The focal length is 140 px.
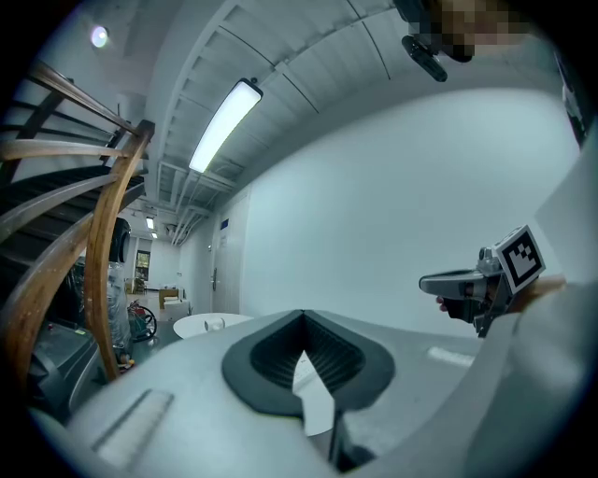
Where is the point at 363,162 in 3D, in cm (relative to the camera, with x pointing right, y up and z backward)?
(34.7, 43.9, -70.3)

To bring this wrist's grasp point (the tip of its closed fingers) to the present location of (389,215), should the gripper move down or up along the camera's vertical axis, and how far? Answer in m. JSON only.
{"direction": "up", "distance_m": 0.171}

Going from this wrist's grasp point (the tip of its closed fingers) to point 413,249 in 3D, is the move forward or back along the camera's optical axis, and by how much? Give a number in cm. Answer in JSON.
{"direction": "forward", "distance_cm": 39.2}

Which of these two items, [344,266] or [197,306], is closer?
[344,266]

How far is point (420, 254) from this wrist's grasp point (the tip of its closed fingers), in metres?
0.607

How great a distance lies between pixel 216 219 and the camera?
6.772 feet

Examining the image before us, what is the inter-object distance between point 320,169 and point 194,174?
5.335 ft

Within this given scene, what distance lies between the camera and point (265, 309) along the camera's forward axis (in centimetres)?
100.9

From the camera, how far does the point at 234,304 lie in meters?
1.314

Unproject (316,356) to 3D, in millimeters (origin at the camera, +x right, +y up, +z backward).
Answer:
(10, -80, -81)

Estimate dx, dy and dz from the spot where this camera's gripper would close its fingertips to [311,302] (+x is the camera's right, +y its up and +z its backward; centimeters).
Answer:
(5.0, -30.9, -66.5)

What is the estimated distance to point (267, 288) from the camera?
102.8 centimetres

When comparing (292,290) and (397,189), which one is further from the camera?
(292,290)

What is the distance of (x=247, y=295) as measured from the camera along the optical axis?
3.904 feet

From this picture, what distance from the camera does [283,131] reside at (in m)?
1.238

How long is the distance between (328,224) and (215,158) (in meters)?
1.734

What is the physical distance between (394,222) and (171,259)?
516.2cm

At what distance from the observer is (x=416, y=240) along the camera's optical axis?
0.500 metres

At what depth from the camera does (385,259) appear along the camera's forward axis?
1.883 ft

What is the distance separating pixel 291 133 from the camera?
3.945 feet

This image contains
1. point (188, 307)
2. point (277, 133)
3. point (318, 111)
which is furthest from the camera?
point (188, 307)

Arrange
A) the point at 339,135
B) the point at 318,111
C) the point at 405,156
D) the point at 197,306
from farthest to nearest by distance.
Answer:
the point at 197,306
the point at 318,111
the point at 339,135
the point at 405,156

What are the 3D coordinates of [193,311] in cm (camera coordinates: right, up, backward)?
(-241.3, -159.6, -252.2)

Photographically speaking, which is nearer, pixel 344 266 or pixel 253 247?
pixel 344 266

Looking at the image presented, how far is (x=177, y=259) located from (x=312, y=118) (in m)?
4.956

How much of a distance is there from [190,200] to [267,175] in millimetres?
1704

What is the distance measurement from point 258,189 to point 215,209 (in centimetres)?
141.3
